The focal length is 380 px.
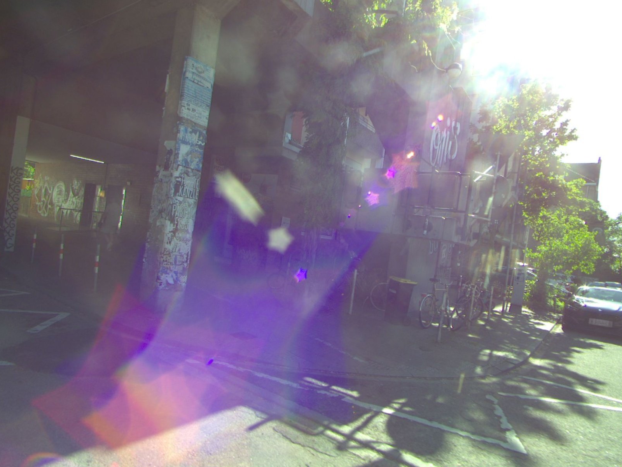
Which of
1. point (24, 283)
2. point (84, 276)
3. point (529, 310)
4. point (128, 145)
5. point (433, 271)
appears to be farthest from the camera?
point (529, 310)

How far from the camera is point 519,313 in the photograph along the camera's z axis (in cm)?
1301

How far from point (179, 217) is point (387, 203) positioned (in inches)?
162

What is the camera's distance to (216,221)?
13378 millimetres

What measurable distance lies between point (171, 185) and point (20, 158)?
757 cm

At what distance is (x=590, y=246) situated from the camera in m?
14.9

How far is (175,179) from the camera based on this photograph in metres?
5.89

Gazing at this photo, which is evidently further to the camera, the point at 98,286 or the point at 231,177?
the point at 231,177

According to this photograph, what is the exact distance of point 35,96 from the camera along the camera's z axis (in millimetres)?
10771

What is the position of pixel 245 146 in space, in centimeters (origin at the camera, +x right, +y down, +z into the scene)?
(-204, -262, 1216)

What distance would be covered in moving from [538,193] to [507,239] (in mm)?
21426

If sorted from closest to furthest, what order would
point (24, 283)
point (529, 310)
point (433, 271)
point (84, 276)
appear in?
point (24, 283), point (84, 276), point (433, 271), point (529, 310)

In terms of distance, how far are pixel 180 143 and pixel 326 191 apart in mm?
3071

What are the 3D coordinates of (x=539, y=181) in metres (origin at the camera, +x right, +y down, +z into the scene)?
(9.26, -2.04, 15.28)

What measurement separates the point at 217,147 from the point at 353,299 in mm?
8246

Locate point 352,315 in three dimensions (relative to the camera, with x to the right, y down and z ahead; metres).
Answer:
(0.86, 1.64, 7.99)

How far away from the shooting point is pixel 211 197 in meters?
14.0

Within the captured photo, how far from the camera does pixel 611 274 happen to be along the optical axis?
47333 millimetres

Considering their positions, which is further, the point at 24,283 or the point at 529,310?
the point at 529,310

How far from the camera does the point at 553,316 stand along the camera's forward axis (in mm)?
13910

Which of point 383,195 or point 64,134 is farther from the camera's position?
point 64,134

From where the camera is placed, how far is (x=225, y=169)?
43.9 feet

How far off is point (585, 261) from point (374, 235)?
38.8 ft
